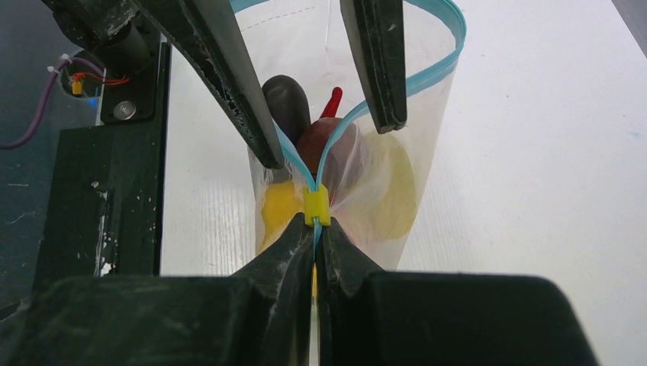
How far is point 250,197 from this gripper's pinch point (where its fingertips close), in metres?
0.263

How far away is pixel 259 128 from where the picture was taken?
10.5 cm

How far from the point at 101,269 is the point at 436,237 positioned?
1.246 ft

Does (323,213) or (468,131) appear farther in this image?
(468,131)

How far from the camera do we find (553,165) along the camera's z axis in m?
0.412

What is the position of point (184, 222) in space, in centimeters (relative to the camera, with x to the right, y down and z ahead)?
(-16.1, 4.8, 38.7)

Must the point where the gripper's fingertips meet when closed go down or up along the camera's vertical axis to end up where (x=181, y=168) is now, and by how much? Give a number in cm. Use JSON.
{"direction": "up", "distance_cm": 3.5}

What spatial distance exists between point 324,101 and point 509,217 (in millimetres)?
273

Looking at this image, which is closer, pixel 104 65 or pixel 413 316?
pixel 413 316

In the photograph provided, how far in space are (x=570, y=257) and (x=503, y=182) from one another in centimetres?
10.8

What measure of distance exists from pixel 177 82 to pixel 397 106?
44.0 centimetres

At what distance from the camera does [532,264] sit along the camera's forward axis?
1.202 ft

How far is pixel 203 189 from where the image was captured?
0.403 meters

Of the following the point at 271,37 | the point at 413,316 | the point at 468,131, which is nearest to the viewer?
the point at 413,316

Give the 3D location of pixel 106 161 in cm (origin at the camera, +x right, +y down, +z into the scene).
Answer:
(-27.1, -2.6, 41.2)

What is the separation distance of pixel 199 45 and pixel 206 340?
0.074 m

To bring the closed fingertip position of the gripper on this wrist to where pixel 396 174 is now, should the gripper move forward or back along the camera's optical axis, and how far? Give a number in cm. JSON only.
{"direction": "forward", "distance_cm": 25.0}

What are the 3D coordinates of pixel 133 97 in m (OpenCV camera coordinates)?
(-0.254, -0.113, 0.441)

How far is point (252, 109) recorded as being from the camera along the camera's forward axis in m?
0.100

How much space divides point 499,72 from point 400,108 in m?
0.452

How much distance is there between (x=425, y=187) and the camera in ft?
1.318

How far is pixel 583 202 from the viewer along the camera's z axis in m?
0.394

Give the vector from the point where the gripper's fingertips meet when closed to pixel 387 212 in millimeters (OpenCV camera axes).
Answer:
(79, 17, 233)

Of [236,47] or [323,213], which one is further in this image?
[323,213]

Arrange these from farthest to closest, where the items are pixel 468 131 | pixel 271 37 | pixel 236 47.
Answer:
1. pixel 271 37
2. pixel 468 131
3. pixel 236 47

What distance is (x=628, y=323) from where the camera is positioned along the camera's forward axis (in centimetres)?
34.4

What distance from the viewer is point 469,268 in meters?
0.366
